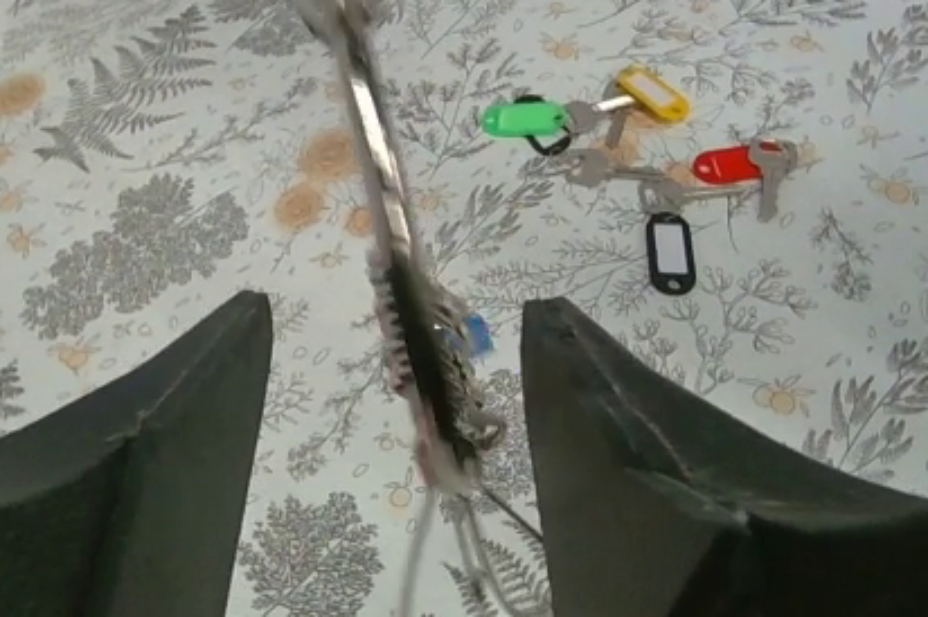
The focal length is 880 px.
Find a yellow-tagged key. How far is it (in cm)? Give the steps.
Location: (645, 84)
Endpoints: (622, 72), (686, 118)
Span in pixels = √((686 - 622)² + (118 - 72)²) = 79 px
Real span ≈ 4.7 cm
Depth = focal length × real span / span in pixels = 880 × 4.7 / 79 = 52.4 cm
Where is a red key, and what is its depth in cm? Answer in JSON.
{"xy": [715, 167], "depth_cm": 46.9}
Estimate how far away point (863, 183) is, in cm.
45.2
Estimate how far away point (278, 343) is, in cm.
44.0
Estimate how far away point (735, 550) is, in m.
0.05
